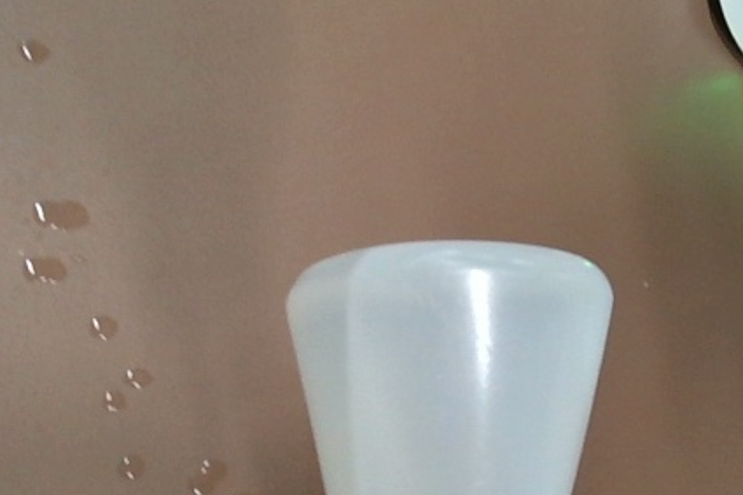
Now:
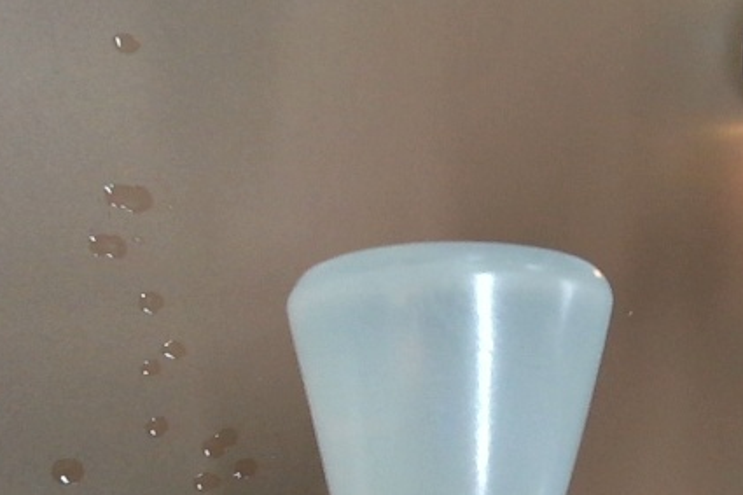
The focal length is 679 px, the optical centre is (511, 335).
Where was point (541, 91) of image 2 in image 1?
[500, 61]
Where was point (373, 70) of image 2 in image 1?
[313, 56]
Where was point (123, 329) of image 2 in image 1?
[75, 361]
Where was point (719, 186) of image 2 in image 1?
[713, 141]
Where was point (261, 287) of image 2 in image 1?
[227, 298]
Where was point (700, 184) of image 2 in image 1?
[692, 141]
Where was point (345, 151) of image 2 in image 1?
[296, 143]
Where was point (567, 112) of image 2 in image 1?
[532, 80]
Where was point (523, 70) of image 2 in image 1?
[476, 41]
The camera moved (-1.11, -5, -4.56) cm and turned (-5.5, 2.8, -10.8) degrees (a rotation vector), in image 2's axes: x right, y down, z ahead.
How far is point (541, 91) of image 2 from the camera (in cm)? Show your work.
In image 1: (500, 61)
Lens distortion: small
Without the rotation = (500, 61) rotated by (5.5, -2.8, 10.8) degrees = (526, -18)
Shift in y = -18 - 91 = -109 px
Pixels from centre = -18 - 335 = -353 px
Depth = (focal length * move down - pixels from centre * move ahead) / shift = (679 * (-5) - (-353) * (-4.56)) / (-109) = (-3395 - 1609.68) / (-109) = -5004.68 / (-109) = 45.9 cm
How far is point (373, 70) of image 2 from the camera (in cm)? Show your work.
In image 1: (313, 56)
Lens distortion: small
Without the rotation = (313, 56) rotated by (5.5, -2.8, 10.8) degrees = (332, -66)
Shift in y = -66 - 70 = -136 px
Pixels from centre = -66 - 335 = -401 px
Depth = (focal length * move down - pixels from centre * move ahead) / shift = (679 * (-5) - (-401) * (-4.56)) / (-136) = (-3395 - 1828.56) / (-136) = -5223.56 / (-136) = 38.4 cm
